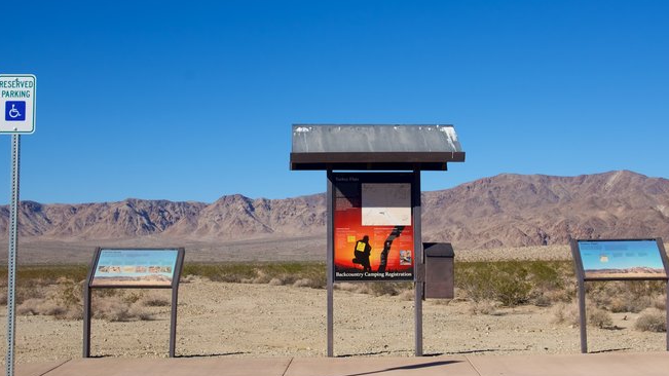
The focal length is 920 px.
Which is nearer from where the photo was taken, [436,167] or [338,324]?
[436,167]

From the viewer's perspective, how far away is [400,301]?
103 feet

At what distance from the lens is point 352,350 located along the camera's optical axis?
1564 centimetres

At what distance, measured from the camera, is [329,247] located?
12.8 metres

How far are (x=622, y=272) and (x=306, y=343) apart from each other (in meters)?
6.21

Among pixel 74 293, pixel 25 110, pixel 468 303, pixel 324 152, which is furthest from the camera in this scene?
pixel 74 293

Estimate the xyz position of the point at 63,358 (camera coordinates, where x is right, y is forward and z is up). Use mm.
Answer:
(-4286, 14499, -2690)

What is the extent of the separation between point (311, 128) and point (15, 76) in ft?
17.3

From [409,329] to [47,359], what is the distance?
8724mm

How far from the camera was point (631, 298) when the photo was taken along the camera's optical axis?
26.4 m

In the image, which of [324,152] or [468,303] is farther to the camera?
[468,303]

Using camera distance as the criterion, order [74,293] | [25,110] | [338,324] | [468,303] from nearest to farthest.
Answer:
[25,110] → [338,324] → [468,303] → [74,293]

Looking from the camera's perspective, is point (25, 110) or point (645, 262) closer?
point (25, 110)

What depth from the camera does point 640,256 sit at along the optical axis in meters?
13.6

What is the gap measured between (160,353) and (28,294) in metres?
21.7

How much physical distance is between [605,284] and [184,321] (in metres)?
16.8

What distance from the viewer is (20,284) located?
41.1m

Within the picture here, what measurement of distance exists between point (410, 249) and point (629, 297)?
1566 centimetres

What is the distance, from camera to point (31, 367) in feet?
40.4

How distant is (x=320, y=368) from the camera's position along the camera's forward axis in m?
12.0

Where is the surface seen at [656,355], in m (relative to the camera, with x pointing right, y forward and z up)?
(4.44, 12.52, -2.32)

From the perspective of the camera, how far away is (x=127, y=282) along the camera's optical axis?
13716 millimetres

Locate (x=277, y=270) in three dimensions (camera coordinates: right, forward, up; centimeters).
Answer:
(-370, 6003, -543)
